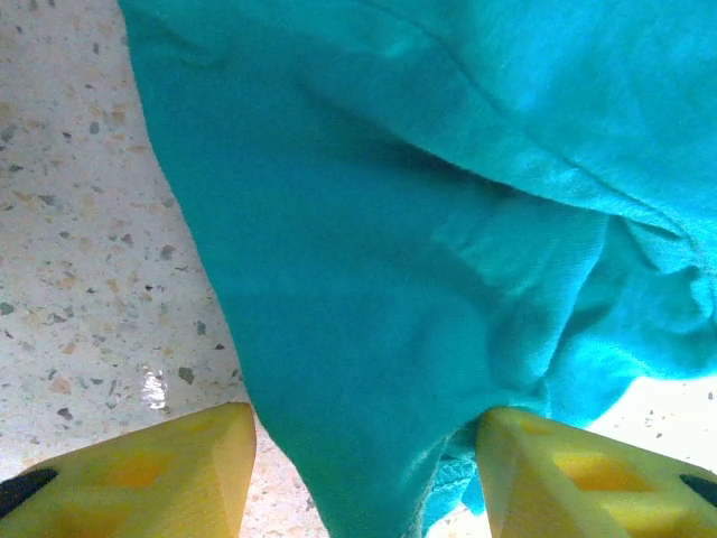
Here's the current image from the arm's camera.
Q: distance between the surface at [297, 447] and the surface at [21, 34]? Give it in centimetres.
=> Best guess: 9.6 cm.
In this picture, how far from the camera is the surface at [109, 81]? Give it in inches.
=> The surface at [109, 81] sits about 3.3 in away.
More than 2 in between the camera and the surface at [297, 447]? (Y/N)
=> Y
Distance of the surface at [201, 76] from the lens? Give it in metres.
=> About 0.081 m.
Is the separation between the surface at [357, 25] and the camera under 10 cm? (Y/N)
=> Y
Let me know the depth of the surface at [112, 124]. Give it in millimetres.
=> Close to 86 mm.
